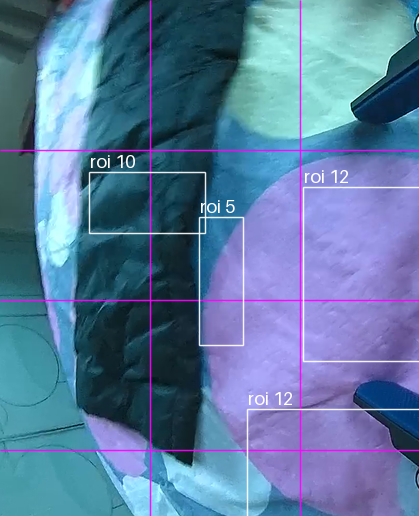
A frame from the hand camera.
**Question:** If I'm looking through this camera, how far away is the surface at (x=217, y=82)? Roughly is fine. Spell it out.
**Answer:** fourteen centimetres

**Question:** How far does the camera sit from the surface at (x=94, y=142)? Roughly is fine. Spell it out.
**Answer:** twenty centimetres

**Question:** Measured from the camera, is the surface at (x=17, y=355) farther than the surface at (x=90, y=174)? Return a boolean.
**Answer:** true

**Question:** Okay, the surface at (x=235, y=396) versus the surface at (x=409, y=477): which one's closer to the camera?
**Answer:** the surface at (x=409, y=477)

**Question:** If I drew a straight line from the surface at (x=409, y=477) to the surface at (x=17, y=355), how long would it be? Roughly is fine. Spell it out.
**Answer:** one hundred eighty-two centimetres

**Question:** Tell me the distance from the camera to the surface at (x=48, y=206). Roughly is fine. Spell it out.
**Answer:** thirty-six centimetres

